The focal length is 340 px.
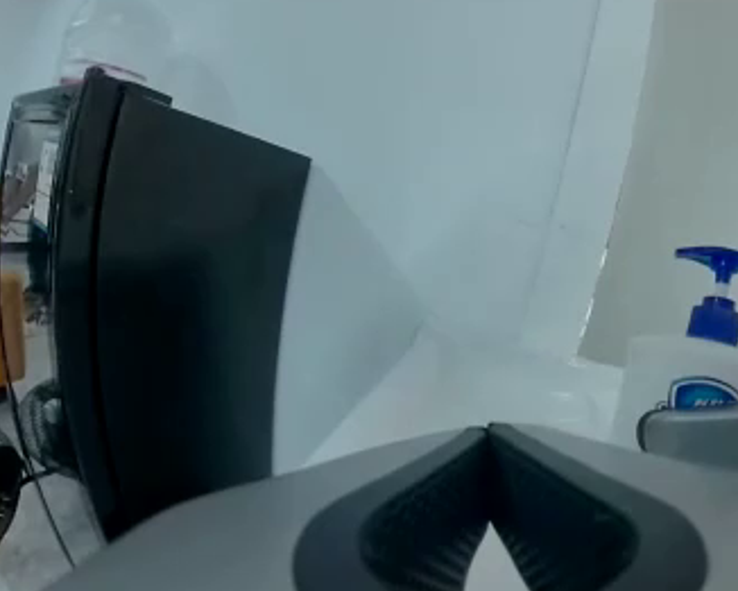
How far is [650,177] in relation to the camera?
1.586ft

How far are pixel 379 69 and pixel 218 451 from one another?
2.393 ft

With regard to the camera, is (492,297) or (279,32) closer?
(492,297)

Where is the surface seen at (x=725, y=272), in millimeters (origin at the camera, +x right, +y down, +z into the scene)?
(194, -7, 121)

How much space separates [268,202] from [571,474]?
1.869ft

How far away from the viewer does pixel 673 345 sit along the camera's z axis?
12.4 centimetres

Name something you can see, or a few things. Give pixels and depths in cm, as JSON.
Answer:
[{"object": "cabinet", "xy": [184, 288], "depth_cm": 47.2}]

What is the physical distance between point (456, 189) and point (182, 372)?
493mm

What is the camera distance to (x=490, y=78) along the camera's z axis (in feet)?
1.493

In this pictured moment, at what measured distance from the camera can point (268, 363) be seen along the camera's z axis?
696 millimetres

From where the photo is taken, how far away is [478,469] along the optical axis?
0.093m

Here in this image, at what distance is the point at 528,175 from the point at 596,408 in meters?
0.359

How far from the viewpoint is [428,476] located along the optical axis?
78mm

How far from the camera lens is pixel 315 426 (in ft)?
2.353

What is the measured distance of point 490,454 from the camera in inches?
3.80

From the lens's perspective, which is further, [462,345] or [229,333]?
[229,333]

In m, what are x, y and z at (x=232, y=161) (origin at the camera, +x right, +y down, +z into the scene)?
(-0.197, -0.177, 0.467)

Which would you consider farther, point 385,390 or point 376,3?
point 376,3
